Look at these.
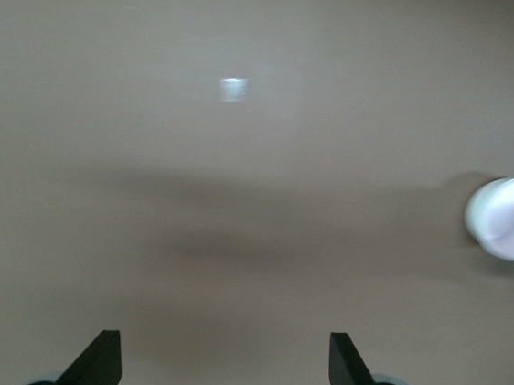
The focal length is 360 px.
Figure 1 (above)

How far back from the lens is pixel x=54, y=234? That's 49.5 cm.
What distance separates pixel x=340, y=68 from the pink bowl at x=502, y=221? I get 31.9 cm.
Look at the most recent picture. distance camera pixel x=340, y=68 It's 47.6 cm away.
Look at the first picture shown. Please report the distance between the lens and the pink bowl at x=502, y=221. It's about 51.1 cm away.
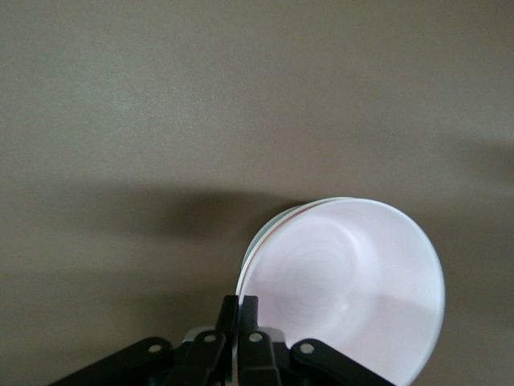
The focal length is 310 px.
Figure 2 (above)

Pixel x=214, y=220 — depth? Pixel x=214, y=220 sits about 19.8 cm away.
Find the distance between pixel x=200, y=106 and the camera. 18.6 cm.
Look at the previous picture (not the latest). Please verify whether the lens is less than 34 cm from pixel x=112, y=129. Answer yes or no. no
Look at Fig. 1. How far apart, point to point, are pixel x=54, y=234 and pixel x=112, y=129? Somewhere around 17.6 cm.
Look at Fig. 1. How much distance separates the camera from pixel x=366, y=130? Somewhere near 49.6 cm.
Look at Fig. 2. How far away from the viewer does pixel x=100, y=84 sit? Depth: 17.2 cm.
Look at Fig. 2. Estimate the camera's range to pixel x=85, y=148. Somewhere near 17.5 cm.
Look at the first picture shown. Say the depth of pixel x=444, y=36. Approximately 47.8 cm.
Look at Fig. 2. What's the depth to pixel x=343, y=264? 19.8 cm.
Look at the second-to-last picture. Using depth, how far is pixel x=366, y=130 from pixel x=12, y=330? Looks like 60.3 cm.
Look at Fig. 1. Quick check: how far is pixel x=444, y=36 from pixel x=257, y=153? roughly 29.1 cm
